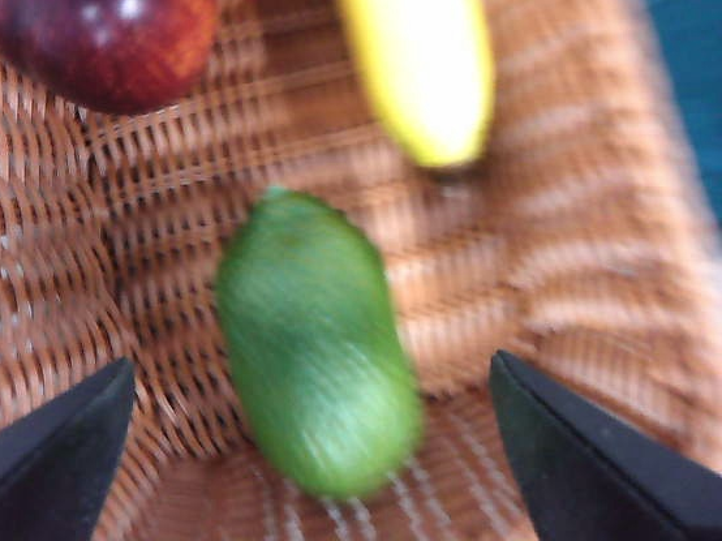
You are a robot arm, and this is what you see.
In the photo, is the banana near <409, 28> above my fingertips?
yes

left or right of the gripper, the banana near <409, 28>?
right

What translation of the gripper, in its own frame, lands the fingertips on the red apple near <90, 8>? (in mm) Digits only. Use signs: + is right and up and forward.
[-56, 71, 52]

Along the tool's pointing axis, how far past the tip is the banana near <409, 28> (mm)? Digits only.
71

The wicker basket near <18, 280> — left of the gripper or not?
yes

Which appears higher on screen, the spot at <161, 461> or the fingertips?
the fingertips

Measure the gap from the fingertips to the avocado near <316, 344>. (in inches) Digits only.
0.9

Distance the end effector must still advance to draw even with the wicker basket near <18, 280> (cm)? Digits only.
4.3

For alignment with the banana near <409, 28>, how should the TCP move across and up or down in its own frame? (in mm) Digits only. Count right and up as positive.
[26, 65]

